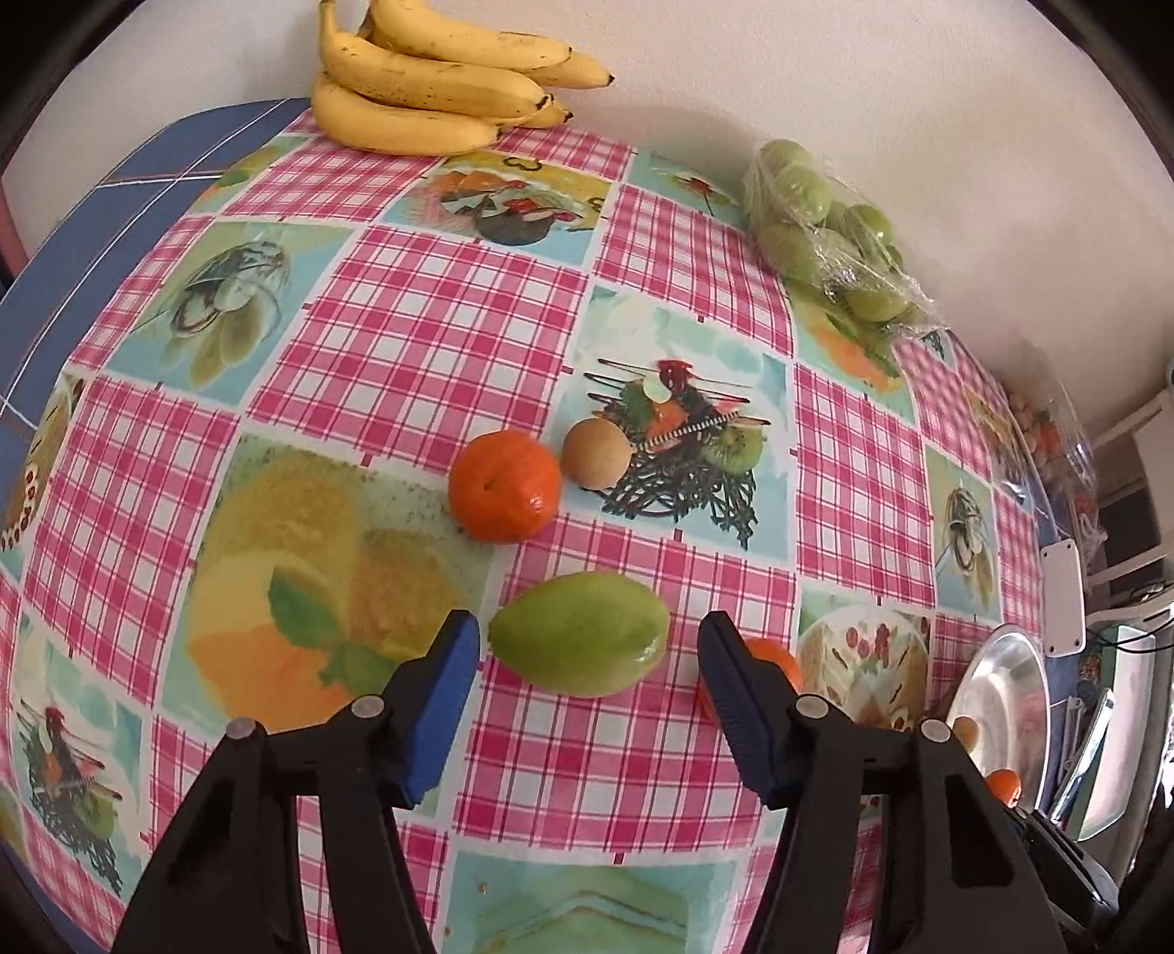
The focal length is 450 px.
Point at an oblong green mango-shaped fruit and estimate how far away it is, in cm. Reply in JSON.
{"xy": [580, 643], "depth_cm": 12.1}
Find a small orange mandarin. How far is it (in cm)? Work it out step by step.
Position in the image: (502, 486)
Opposite edges: (504, 429), (504, 544)
Size in pixels = 544 - 429 = 115 px
Physical size ≈ 3.7 cm
Depth = focal length · physical size / size in pixels = 450 · 3.7 / 115 = 14.5 cm
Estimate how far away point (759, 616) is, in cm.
17.5
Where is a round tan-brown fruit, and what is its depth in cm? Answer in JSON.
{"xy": [596, 455], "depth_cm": 15.8}
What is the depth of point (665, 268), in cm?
22.8
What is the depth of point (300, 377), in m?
0.16
